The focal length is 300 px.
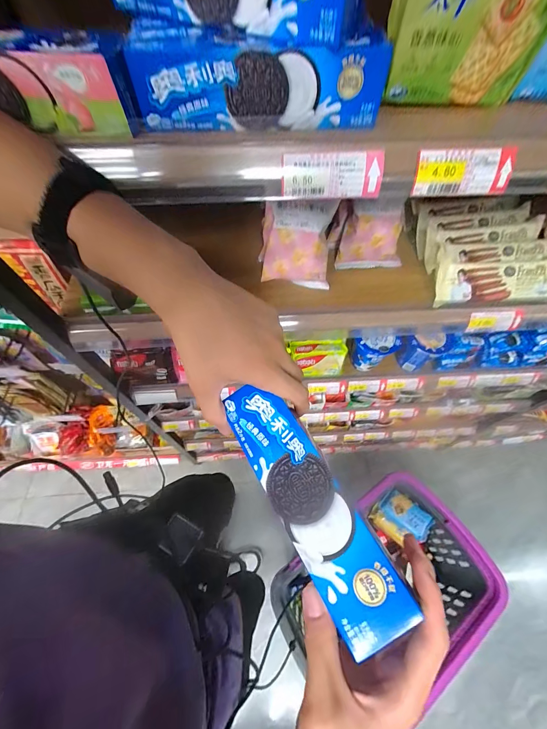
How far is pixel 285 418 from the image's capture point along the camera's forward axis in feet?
0.837

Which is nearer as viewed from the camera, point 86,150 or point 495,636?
point 86,150

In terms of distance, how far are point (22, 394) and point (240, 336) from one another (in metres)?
1.149

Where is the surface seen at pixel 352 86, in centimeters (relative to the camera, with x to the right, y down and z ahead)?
(6.5, -22.7, 24.2)

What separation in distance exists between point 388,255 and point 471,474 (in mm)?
1334

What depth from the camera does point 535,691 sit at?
3.534ft

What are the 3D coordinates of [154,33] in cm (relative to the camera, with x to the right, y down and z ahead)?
(-9.3, -25.9, 23.2)

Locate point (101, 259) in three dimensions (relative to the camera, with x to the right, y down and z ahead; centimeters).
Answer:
(-13.3, -8.1, 22.7)

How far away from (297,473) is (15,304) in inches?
17.78

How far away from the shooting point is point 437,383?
73.1 centimetres

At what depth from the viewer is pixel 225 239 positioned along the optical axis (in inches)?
19.43

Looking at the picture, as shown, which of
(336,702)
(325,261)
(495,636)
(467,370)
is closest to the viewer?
(336,702)

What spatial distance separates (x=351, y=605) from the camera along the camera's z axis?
0.659 feet

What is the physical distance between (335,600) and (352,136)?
37.2 centimetres

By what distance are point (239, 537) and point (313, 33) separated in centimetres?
148.0

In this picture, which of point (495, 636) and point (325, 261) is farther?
point (495, 636)

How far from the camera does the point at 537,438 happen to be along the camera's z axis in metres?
1.358

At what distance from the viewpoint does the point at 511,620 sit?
1220 mm

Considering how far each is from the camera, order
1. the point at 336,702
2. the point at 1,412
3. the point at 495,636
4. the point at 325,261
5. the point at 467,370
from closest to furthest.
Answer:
the point at 336,702
the point at 325,261
the point at 467,370
the point at 1,412
the point at 495,636

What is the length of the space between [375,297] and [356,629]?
440mm

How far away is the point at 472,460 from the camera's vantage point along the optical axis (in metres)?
1.473

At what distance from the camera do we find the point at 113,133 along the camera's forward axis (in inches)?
10.08

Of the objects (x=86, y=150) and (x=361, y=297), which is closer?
(x=86, y=150)
